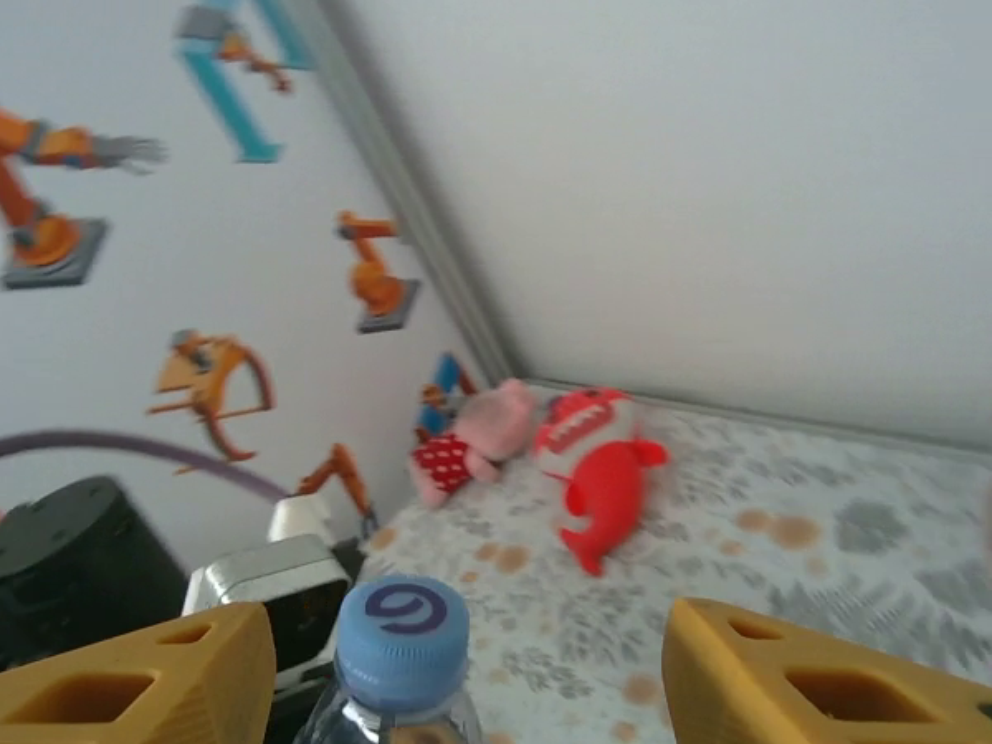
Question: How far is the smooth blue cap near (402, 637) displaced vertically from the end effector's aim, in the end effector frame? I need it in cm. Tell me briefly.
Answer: Estimate: 4.2cm down.

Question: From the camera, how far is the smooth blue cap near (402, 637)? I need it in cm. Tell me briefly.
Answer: Roughly 14.6cm from the viewpoint.

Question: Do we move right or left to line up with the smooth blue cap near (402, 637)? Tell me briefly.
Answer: left

